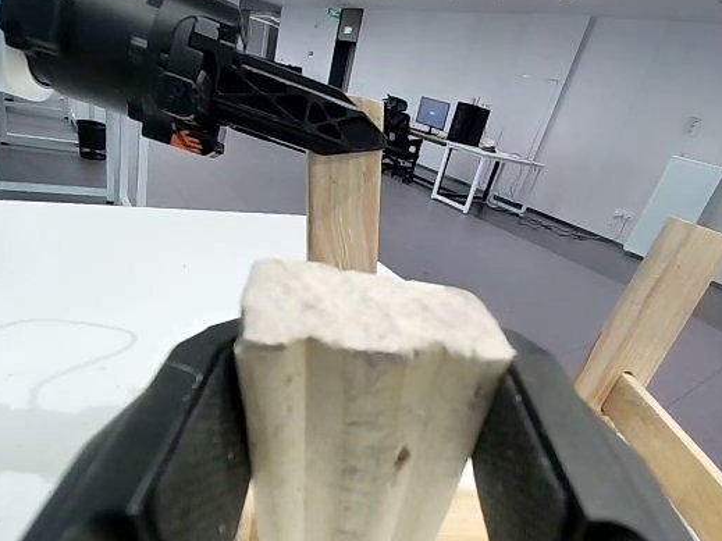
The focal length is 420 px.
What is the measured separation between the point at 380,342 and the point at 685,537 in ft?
0.147

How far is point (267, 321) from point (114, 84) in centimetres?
16.9

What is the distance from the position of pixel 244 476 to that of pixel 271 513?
0.017 meters

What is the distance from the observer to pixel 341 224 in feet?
0.722

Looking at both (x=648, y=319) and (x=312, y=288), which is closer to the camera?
(x=312, y=288)

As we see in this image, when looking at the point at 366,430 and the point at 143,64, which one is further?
the point at 143,64

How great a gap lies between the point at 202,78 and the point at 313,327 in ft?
0.503

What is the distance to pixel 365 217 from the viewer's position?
0.722 feet

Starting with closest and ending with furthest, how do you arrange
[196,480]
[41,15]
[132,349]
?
[196,480]
[41,15]
[132,349]

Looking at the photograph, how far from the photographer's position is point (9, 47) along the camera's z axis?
0.174 meters

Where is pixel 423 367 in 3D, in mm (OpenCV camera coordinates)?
(10, 16, 67)

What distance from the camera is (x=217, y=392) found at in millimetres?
64

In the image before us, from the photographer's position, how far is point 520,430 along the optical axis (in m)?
0.060

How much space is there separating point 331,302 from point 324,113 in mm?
141

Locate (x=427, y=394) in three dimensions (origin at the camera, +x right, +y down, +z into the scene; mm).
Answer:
(11, 21, 70)

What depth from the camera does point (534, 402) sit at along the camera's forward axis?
0.199 feet

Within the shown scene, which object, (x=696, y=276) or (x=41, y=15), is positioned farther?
(x=696, y=276)

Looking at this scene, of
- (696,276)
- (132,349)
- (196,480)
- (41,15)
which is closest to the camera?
(196,480)

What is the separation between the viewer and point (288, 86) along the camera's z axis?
187 millimetres

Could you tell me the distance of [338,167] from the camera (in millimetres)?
211

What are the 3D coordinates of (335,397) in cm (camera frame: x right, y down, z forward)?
(-0.4, 2.1, 6.8)

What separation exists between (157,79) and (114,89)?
0.022m

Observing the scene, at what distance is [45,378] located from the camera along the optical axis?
0.319m
